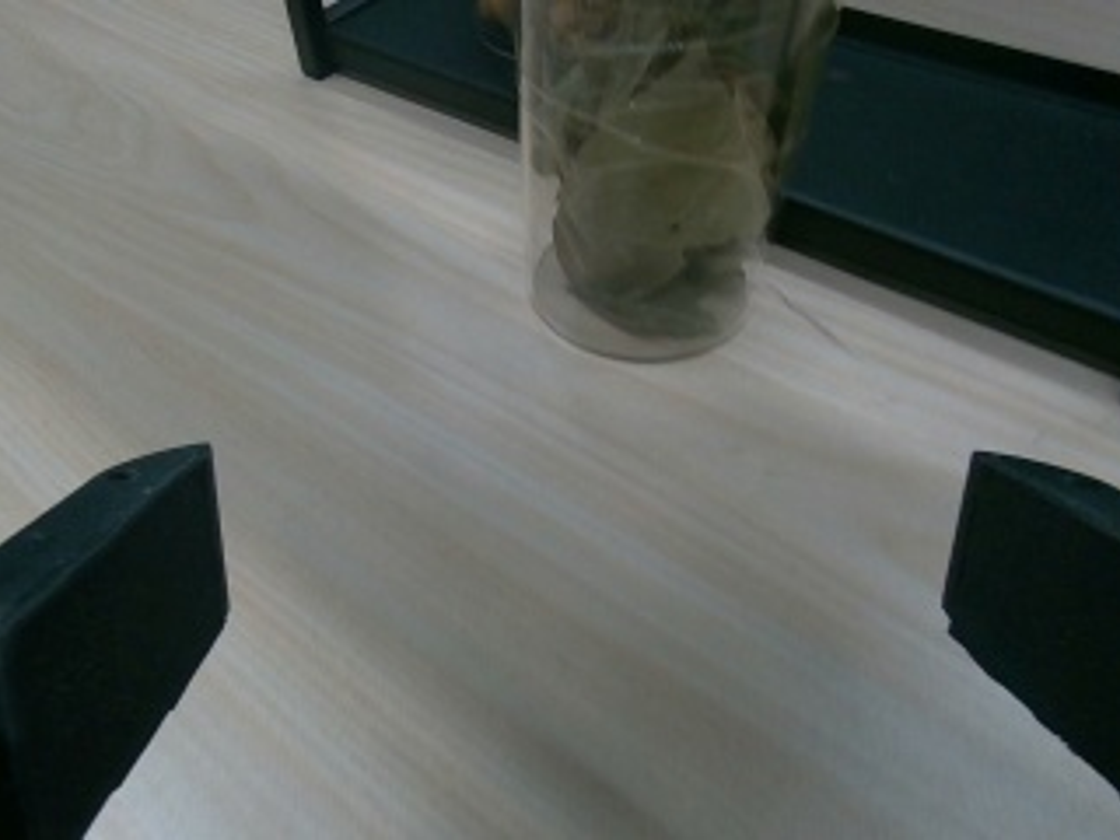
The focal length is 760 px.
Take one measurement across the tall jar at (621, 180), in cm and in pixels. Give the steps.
Real size ≈ 5.8 cm
Endpoints: (526, 180), (778, 180)
Size in the image = 778 − 526 = 252 px
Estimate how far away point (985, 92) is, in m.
0.241
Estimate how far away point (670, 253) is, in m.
0.178
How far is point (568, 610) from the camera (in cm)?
16.3
